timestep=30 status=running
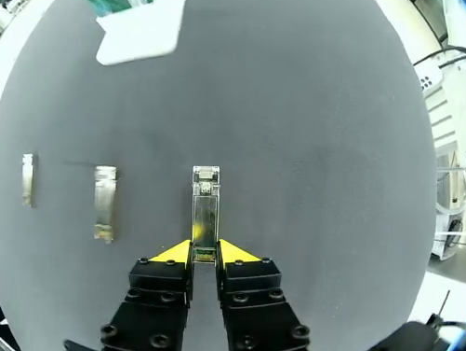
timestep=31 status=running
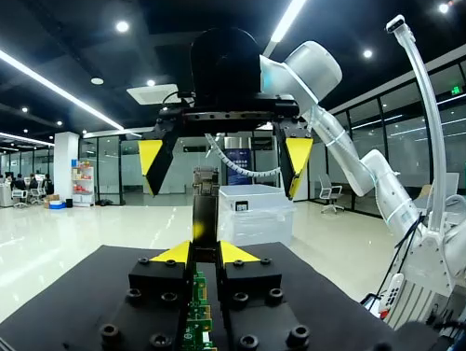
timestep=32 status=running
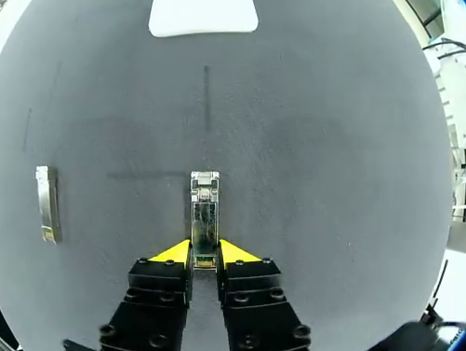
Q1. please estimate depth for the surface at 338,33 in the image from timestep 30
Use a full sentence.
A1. Measured from the camera, the surface at 338,33 in the image from timestep 30 is 14.4 centimetres away.

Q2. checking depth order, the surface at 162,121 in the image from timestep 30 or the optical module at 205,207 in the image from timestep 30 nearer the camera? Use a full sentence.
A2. Comparing the surface at 162,121 in the image from timestep 30 and the optical module at 205,207 in the image from timestep 30, the smaller distance from the camera belongs to the optical module at 205,207 in the image from timestep 30.

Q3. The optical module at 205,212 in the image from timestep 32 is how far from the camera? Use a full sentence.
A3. The camera is separated from the optical module at 205,212 in the image from timestep 32 by 10.4 centimetres.

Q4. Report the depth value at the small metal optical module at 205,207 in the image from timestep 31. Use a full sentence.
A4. Judging by eye, the small metal optical module at 205,207 in the image from timestep 31 is 11.4 centimetres from the camera.

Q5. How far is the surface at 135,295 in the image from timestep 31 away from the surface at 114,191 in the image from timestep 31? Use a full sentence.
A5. From the surface at 135,295 in the image from timestep 31 to the surface at 114,191 in the image from timestep 31 it is 584.9 centimetres.

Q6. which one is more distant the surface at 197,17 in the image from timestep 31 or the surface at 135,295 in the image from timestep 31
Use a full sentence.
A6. Of the two, the surface at 197,17 in the image from timestep 31 and the surface at 135,295 in the image from timestep 31, the farther is the surface at 197,17 in the image from timestep 31.

